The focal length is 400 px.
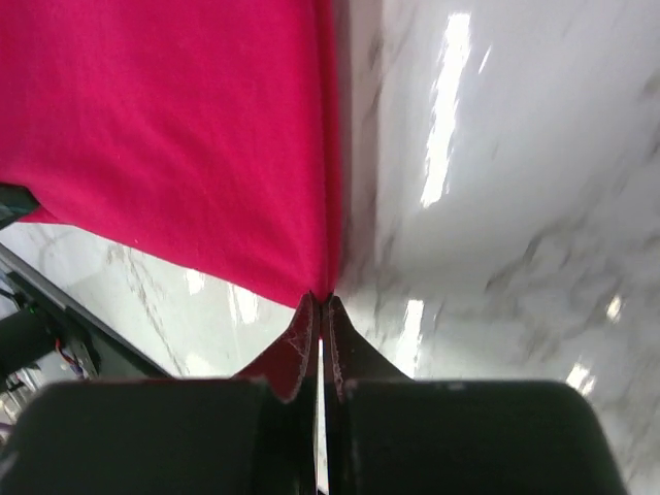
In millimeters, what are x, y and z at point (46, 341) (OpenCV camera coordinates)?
(-325, 108, 460)

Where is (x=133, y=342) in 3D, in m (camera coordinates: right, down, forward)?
(-0.170, 0.082, 0.350)

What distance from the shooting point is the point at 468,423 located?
3.1 cm

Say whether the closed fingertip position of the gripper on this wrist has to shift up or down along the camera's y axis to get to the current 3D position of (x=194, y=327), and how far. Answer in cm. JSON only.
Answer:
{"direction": "down", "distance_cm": 3.0}

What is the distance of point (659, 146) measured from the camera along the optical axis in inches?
3.20

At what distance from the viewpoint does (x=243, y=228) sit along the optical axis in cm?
15.5

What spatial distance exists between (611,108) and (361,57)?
0.203ft

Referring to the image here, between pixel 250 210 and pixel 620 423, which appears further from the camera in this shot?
pixel 250 210

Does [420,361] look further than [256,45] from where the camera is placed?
Yes

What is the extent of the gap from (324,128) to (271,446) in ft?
0.323

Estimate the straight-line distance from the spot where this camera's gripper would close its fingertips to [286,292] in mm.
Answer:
17

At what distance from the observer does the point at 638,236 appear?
9.0 centimetres

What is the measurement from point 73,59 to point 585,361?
0.218m

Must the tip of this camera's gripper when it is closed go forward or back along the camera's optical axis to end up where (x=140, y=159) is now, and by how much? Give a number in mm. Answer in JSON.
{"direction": "forward", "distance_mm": 21}

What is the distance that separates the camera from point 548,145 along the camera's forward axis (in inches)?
3.66

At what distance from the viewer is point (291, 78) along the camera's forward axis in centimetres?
11.7

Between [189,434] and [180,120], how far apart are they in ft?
0.462

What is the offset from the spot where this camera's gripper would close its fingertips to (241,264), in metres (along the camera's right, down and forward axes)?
(-0.033, -0.014, 0.014)

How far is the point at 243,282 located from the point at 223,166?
4.8 centimetres

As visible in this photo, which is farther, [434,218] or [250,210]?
[250,210]

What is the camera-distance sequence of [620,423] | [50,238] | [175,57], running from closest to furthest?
[620,423] < [175,57] < [50,238]

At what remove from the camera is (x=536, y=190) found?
0.099 meters

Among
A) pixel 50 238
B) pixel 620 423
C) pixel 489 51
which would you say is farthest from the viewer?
pixel 50 238

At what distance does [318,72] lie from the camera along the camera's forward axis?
0.114m

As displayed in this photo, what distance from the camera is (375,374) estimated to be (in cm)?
7.8

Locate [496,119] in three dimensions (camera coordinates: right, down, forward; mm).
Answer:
(41, -31, 97)

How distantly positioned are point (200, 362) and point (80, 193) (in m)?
0.138
